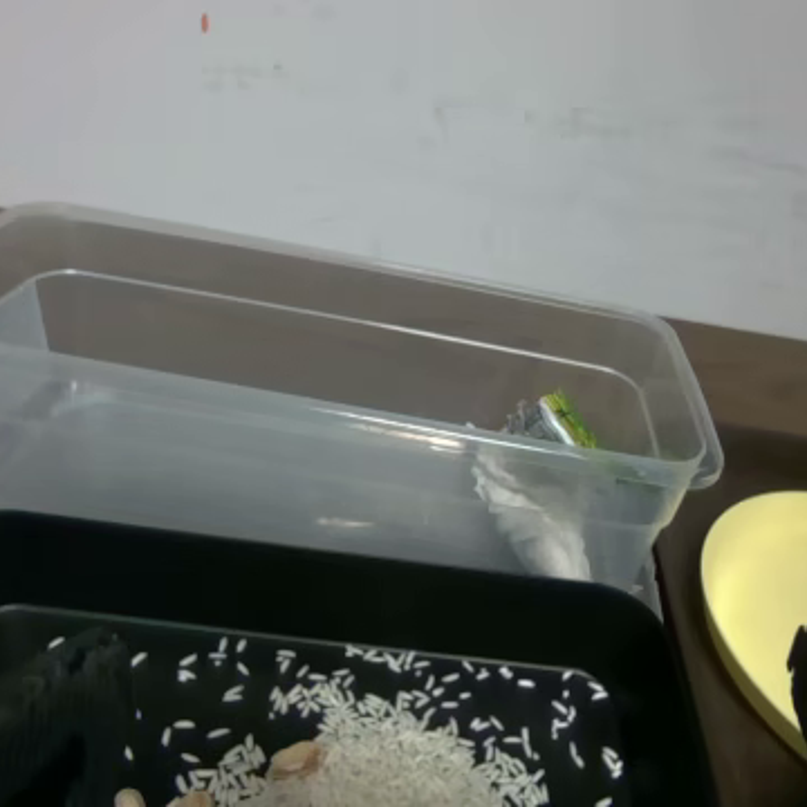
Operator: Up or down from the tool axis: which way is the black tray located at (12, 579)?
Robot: It's down.
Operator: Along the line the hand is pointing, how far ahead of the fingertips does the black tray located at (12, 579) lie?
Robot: Close to 0.141 metres.
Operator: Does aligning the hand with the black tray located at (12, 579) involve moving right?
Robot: no
